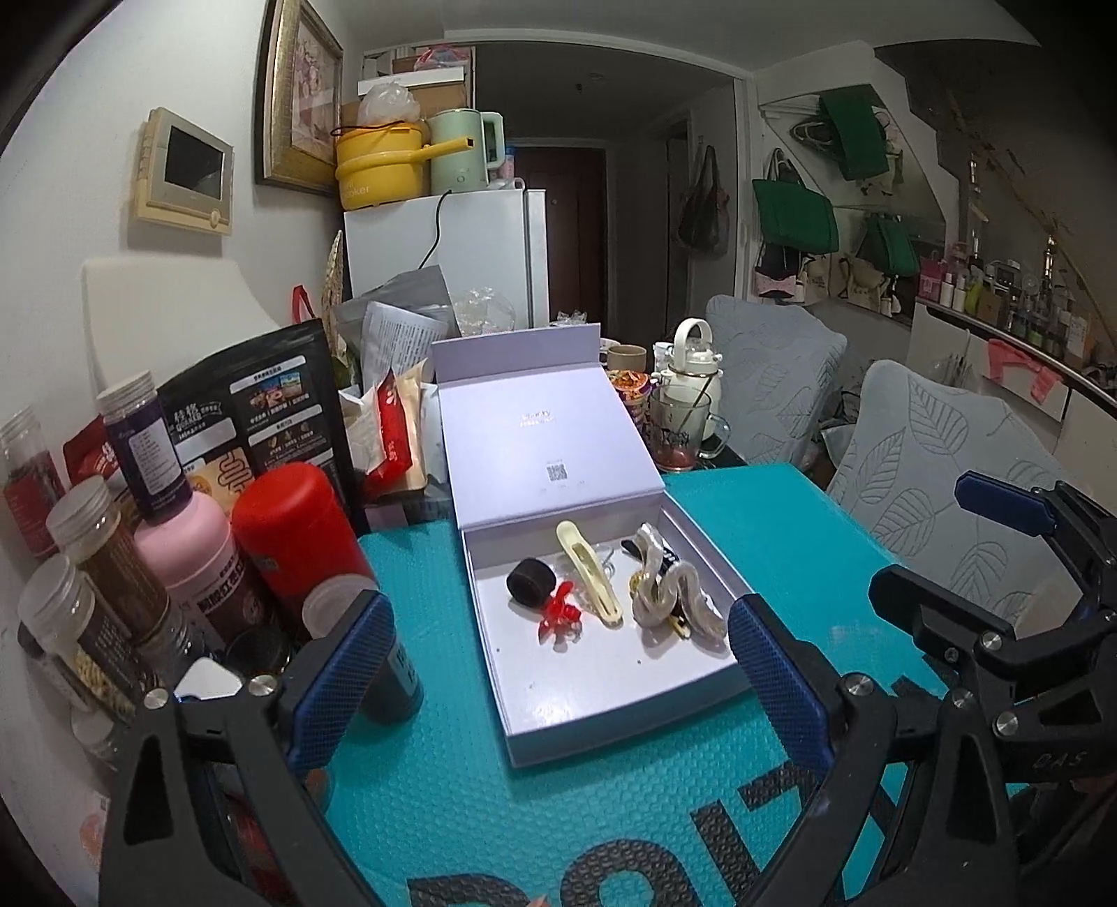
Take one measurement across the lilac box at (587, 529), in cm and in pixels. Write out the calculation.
Physical span ≈ 22.9 cm
Opposite edges: (465, 557), (681, 509)
Span in the image = √((681 - 465)² + (557 - 509)²) = 221 px
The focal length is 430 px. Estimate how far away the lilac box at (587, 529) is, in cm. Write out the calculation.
Distance from the camera = focal length · physical span / span in the image = 430 · 22.9 / 221 = 44.6 cm
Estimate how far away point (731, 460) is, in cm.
63.6
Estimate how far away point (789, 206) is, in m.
1.424
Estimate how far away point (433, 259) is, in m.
0.928
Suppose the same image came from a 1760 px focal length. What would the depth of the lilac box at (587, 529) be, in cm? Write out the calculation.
Distance from the camera = focal length · physical span / span in the image = 1760 · 22.9 / 221 = 182.4 cm
